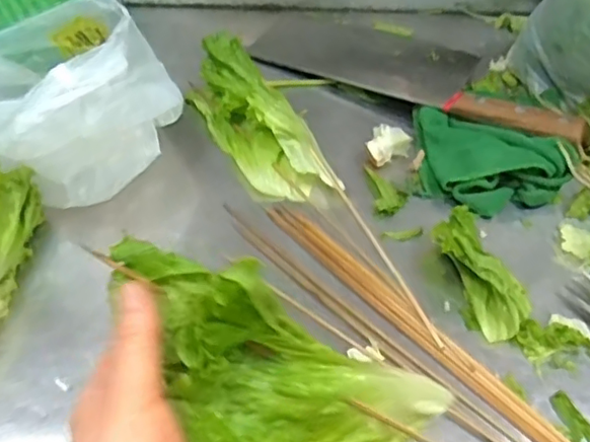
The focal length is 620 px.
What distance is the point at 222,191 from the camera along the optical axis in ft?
1.831

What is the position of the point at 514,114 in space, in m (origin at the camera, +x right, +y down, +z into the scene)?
(0.201, -0.098, 0.571)

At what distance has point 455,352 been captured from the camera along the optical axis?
1.467 feet

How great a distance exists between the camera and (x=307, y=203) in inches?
21.21

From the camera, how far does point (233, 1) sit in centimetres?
73.5

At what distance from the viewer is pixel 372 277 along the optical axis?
0.490m

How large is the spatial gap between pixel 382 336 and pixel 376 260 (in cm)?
6.3

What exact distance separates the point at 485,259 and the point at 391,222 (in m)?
0.100

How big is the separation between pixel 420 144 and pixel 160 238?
25.6 centimetres

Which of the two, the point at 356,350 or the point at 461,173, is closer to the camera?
the point at 356,350

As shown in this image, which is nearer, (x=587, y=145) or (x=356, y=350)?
(x=356, y=350)

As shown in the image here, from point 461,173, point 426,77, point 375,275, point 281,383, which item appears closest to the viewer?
point 281,383

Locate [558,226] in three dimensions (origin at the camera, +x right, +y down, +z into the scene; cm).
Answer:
(22.4, 0.5, 53.2)

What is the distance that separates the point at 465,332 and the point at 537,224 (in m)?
0.136

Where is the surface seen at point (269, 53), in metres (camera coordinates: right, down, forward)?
(-0.030, -0.194, 0.723)

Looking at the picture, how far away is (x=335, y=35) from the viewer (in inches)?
27.99

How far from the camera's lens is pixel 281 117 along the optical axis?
1.844 ft

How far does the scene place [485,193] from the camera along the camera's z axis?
545 mm

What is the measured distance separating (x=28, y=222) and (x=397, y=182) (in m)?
0.318

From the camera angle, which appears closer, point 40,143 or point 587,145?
point 40,143

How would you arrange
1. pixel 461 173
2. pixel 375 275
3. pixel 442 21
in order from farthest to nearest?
pixel 442 21
pixel 461 173
pixel 375 275

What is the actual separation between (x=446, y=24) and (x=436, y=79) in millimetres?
136

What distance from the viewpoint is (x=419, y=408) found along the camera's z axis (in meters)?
0.305
